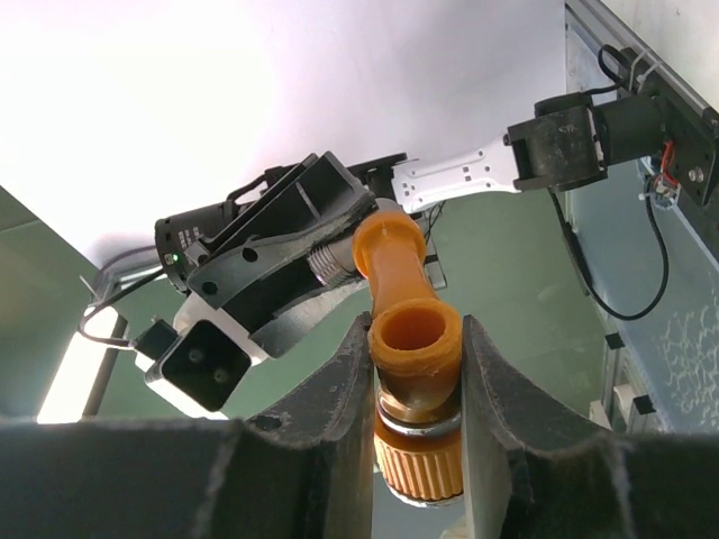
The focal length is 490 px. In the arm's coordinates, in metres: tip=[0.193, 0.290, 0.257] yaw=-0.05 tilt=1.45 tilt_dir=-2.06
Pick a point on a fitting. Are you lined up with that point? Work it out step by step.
Fitting: at (415, 336)
Where the gripper would land if lowered vertically: right of the picture
Gap right in the picture ≈ -0.008 m
Gap up in the picture ≈ 0.018 m
Picture right, in the arm's axes = (cos(yaw), sin(yaw)) = (cos(-0.05), sin(-0.05)) = (0.999, -0.050)
Picture up, in the arm's axes = (-sin(yaw), cos(yaw)) = (0.050, 0.999)
Move = gap right * picture right + gap up * picture up = -0.008 * (0.999, -0.050) + 0.018 * (0.050, 0.999) = (-0.007, 0.018) m
Target = tip + move = (0.193, 0.290) + (-0.007, 0.018) = (0.186, 0.308) m
Length of the move = sqrt((-0.007)^2 + 0.018^2) = 0.019 m
Lined up (within 0.02 m)? 0.019 < 0.02, so yes
